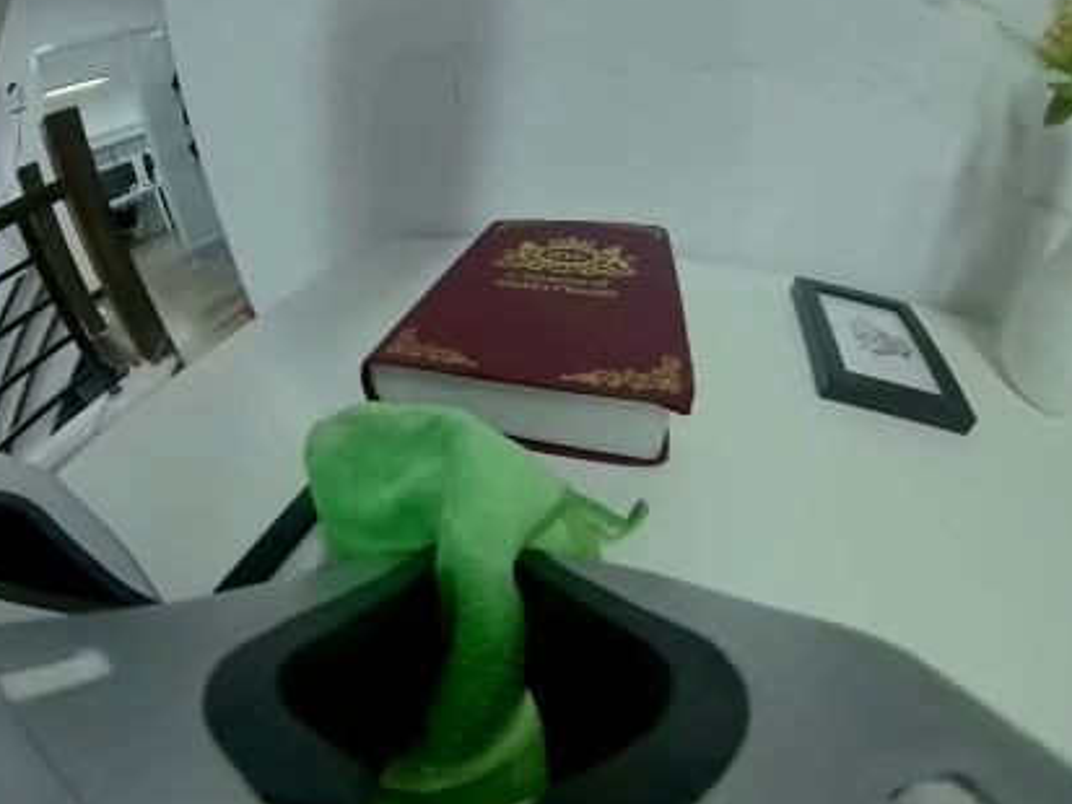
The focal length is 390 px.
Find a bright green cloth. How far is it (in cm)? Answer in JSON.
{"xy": [432, 483], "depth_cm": 11.4}
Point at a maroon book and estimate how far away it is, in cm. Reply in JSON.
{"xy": [551, 307], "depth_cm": 21.4}
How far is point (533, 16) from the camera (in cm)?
28.7
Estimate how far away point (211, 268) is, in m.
3.004
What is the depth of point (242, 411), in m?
0.236
